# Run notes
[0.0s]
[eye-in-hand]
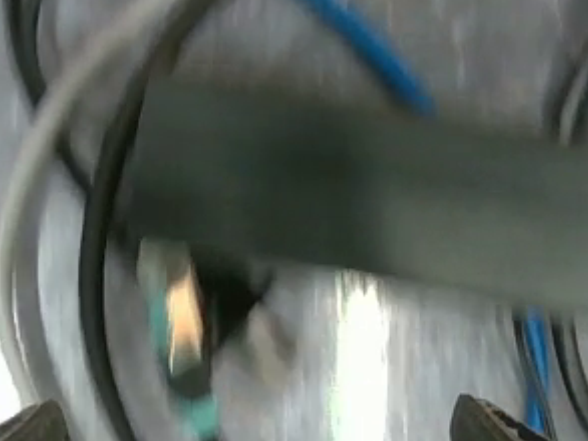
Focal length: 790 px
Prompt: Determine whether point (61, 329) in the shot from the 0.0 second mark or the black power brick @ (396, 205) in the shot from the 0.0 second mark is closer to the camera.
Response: the black power brick @ (396, 205) in the shot from the 0.0 second mark

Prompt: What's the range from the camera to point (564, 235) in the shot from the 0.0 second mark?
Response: 6.0 inches

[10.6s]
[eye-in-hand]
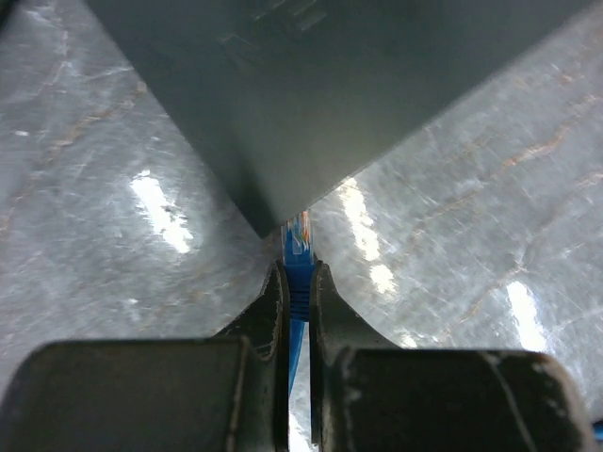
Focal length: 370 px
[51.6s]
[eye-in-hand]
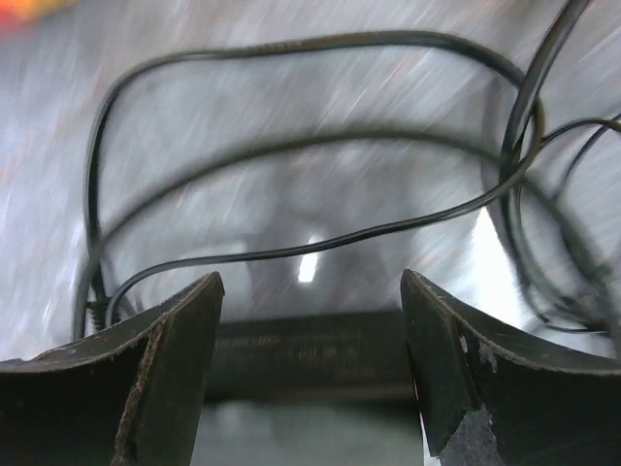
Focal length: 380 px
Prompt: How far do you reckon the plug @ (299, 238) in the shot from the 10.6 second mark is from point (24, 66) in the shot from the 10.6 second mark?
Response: 4.2 inches

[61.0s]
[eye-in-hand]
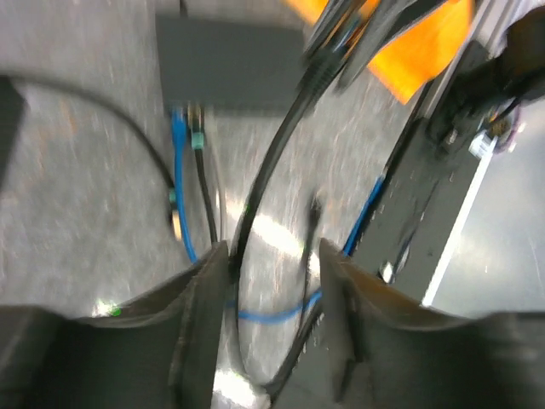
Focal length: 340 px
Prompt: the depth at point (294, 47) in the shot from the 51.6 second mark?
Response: 5.8 inches

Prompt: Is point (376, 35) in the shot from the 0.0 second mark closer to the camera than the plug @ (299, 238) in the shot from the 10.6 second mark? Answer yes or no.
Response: no

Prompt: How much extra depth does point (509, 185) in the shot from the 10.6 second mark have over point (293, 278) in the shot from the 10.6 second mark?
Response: 1.3 inches

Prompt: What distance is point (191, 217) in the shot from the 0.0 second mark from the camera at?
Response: 5.8 inches

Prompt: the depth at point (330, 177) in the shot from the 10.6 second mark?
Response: 5.1 inches

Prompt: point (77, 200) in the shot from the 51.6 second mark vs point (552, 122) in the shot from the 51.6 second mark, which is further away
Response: point (77, 200) in the shot from the 51.6 second mark

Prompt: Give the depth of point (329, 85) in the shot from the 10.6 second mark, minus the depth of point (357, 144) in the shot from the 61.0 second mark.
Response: -11.3 inches

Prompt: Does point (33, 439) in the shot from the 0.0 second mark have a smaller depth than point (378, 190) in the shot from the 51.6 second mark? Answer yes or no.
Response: yes

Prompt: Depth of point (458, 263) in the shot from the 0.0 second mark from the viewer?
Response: 6.0 inches

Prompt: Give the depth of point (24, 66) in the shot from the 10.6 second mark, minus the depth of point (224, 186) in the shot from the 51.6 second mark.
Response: -1.8 inches

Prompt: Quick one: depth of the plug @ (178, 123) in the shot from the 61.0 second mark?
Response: 12.5 inches

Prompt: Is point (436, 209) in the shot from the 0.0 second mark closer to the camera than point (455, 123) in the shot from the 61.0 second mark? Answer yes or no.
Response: yes

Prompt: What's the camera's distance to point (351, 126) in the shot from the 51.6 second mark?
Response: 6.0 inches

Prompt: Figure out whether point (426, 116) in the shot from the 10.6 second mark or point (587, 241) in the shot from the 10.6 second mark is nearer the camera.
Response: point (426, 116) in the shot from the 10.6 second mark

